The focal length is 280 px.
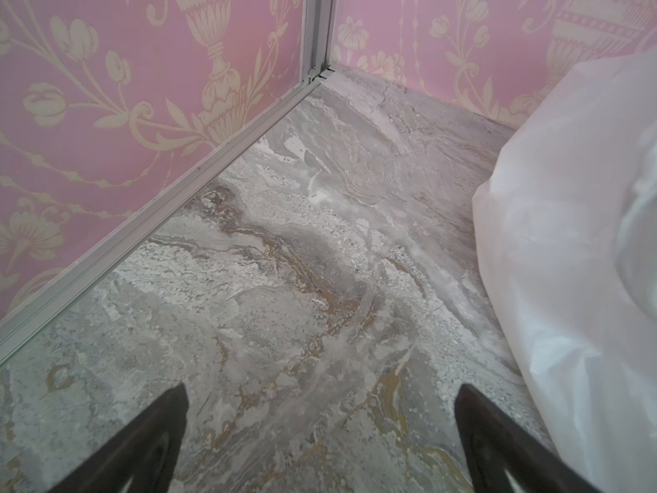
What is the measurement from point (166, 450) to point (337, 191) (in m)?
0.206

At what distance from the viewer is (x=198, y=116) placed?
0.289 meters

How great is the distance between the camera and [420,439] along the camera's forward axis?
15.1 centimetres

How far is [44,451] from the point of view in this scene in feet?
0.413

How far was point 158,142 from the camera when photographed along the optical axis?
256 millimetres

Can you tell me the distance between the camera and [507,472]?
0.073 m

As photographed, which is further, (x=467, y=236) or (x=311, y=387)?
(x=467, y=236)

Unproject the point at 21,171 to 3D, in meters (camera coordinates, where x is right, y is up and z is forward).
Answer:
(-0.199, 0.045, 0.172)

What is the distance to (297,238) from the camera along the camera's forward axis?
0.703 ft

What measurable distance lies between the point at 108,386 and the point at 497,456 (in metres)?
0.175

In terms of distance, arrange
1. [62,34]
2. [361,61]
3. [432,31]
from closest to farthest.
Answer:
[62,34] → [432,31] → [361,61]

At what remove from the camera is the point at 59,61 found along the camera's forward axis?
0.167 metres

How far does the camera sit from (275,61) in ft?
1.218

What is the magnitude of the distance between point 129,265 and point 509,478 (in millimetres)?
216

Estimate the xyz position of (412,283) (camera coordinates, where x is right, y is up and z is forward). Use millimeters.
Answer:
(61, -25, 206)

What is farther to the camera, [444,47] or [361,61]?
[361,61]

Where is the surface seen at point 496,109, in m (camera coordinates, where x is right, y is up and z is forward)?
(0.237, 0.182, 0.394)

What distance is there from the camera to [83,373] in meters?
0.145

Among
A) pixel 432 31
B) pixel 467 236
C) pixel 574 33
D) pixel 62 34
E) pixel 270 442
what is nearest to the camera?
pixel 270 442

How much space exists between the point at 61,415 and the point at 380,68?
49.1 centimetres

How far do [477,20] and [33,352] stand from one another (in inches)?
19.96

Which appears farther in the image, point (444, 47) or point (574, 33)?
point (444, 47)

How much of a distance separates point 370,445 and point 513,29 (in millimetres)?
439
